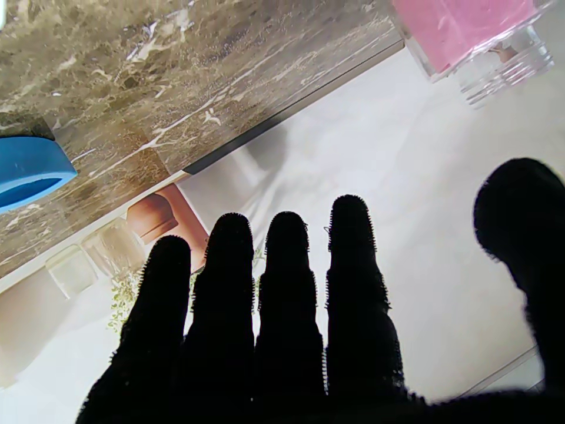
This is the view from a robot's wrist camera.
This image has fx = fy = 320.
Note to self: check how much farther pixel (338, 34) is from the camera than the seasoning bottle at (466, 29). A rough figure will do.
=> 165 mm
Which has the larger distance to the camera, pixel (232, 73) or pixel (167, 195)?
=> pixel (167, 195)
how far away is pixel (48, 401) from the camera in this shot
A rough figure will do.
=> 584 mm
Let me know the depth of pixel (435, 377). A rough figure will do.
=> 620 mm
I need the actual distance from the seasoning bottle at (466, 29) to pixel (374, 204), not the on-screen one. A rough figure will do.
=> 467 mm
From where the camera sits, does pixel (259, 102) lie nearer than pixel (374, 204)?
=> yes
